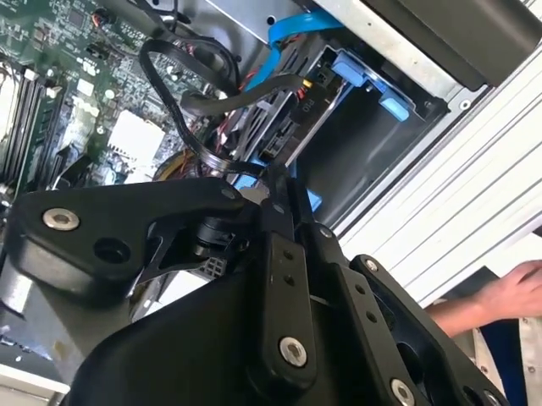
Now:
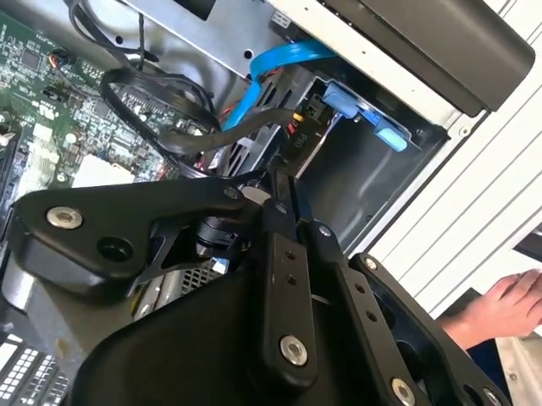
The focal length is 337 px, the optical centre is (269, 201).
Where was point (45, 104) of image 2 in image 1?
[88, 61]
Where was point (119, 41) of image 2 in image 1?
[156, 3]
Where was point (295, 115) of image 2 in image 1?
[304, 81]
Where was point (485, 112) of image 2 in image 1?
[487, 86]
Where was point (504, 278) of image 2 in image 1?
[524, 263]
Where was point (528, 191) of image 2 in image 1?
out of view
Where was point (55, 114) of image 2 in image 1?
[96, 71]
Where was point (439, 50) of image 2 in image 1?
[443, 24]
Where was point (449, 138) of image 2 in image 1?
[449, 110]
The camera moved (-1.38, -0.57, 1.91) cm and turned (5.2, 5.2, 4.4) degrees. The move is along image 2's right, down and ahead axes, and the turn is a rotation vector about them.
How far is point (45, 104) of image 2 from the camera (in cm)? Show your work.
Same point in image 1: (88, 61)
Lens distortion: small
Without the rotation = (88, 61) rotated by (-5.2, -5.2, -4.4) degrees = (44, 105)
Shift in x = 44 - 45 = -1 px, too small to triangulate
Estimated depth ~ 27.5 cm
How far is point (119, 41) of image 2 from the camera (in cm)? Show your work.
Same point in image 1: (156, 3)
Lens distortion: small
Without the rotation = (156, 3) rotated by (-5.2, -5.2, -4.4) degrees = (113, 46)
Shift in x = 113 - 119 = -6 px, too small to triangulate
Estimated depth ~ 27.1 cm
